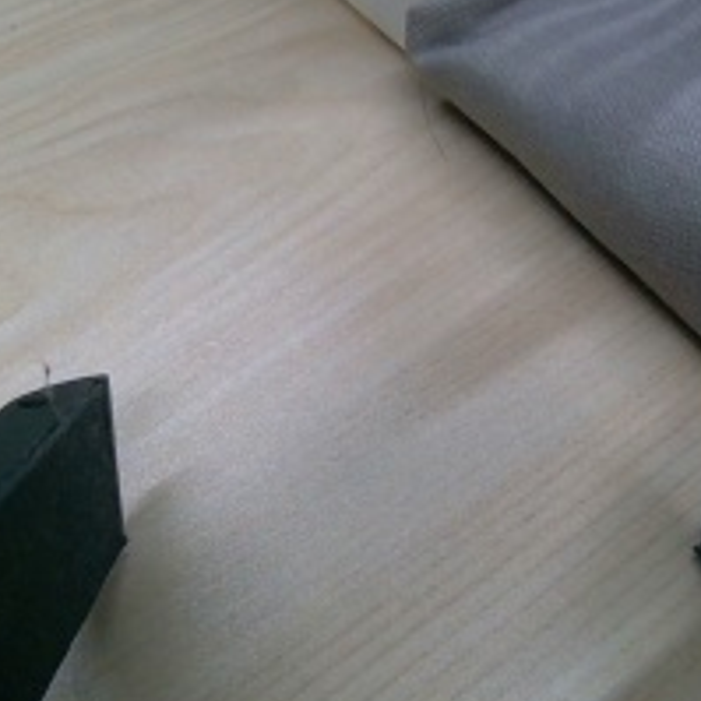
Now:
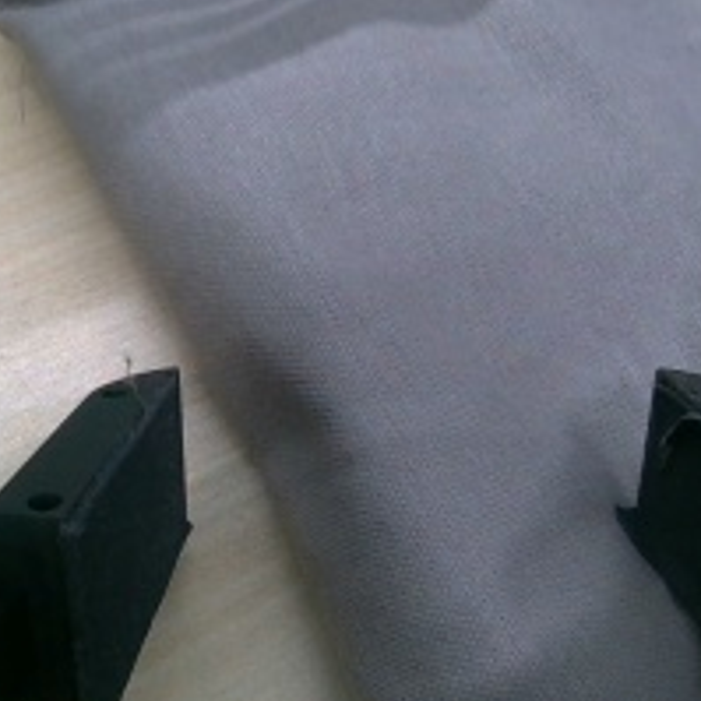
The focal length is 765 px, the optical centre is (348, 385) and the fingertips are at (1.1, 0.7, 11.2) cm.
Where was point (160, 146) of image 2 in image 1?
[684, 139]
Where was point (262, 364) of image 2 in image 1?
out of view
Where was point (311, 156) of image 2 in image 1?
out of view
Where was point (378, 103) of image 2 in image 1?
out of view
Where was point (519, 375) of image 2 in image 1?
out of view
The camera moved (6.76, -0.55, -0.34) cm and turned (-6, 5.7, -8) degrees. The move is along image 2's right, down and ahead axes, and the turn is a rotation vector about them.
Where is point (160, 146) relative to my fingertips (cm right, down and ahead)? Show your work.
In image 1: (684, 139)
Lens distortion: small
With the camera's turn undone = (684, 139) rotated by (6, -5.7, 8) degrees = (643, 104)
Shift in x = 643 - 160 = 483 px
Pixels from centre = 643 - 348 = 295 px
Depth = (focal length * move right - pixels from centre * move ahead) / shift = (765 * 6.76 - 295 * (-0.34)) / 483 = (5171.4 - (-100.3)) / 483 = 5271.7 / 483 = 10.9 cm
Right of the camera = (x - centre x) * depth / focal length = (160 - 348) * 10.9 / 765 = -2.7 cm
Down from the camera = (y - centre y) * depth / focal length = (146 - 385) * 10.9 / 765 = -3.4 cm
From the fingertips = (right, down, depth) - fingertips = (-2.7, -3.4, 10.9) - (1.1, 0.7, 11.2) = (-3.8, -4.1, -0.3) cm
Between the fingers? no
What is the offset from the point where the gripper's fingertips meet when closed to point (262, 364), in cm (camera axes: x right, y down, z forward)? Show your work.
In image 1: out of view, so can't triangulate
Estimated depth: about 10.1 cm
Right of the camera = (x - centre x) * depth / focal length = (262 - 348) * 10.1 / 765 = -1.1 cm
Down from the camera = (y - centre y) * depth / focal length = (364 - 385) * 10.1 / 765 = -0.3 cm
From the fingertips = (right, down, depth) - fingertips = (-1.1, -0.3, 10.1) - (1.1, 0.7, 11.2) = (-2.2, -1.0, -1.1) cm
Between the fingers? maybe
